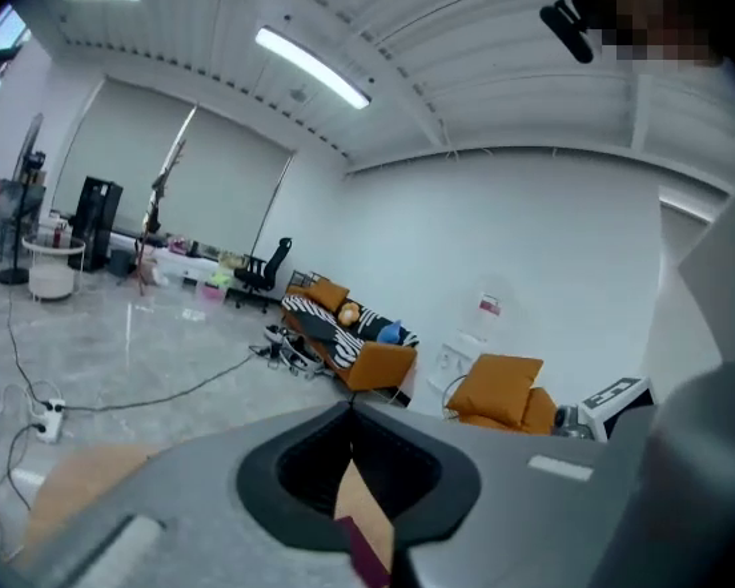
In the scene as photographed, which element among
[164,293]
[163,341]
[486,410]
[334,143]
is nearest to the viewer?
[486,410]

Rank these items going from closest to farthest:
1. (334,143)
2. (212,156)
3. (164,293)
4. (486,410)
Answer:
1. (486,410)
2. (164,293)
3. (212,156)
4. (334,143)

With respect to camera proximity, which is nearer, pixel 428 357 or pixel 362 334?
pixel 428 357

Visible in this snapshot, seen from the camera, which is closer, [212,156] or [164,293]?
[164,293]

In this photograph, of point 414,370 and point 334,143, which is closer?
point 414,370

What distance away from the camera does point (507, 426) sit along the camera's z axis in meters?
0.707

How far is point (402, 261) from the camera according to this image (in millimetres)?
2247

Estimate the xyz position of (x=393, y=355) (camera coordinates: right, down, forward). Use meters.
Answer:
(0.221, 0.512, 1.623)

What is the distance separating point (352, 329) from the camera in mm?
2400

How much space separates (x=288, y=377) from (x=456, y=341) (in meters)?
1.362

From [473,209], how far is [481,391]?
162.9 cm

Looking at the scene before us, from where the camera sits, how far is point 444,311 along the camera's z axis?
175.3 cm

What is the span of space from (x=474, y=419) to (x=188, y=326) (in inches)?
92.16

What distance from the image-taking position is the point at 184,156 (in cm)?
195.6

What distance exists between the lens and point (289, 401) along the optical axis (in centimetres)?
125.0

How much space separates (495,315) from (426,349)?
65.5 cm

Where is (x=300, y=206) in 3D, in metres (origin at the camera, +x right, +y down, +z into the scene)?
(-1.156, -1.558, 3.309)

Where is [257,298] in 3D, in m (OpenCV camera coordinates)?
(-1.841, 0.058, 3.097)

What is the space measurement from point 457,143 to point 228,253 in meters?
3.531

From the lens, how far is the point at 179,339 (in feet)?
4.046

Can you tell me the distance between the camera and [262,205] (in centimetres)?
298.4

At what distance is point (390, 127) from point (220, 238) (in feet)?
9.857

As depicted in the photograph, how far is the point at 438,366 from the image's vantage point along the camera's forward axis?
1.404 m
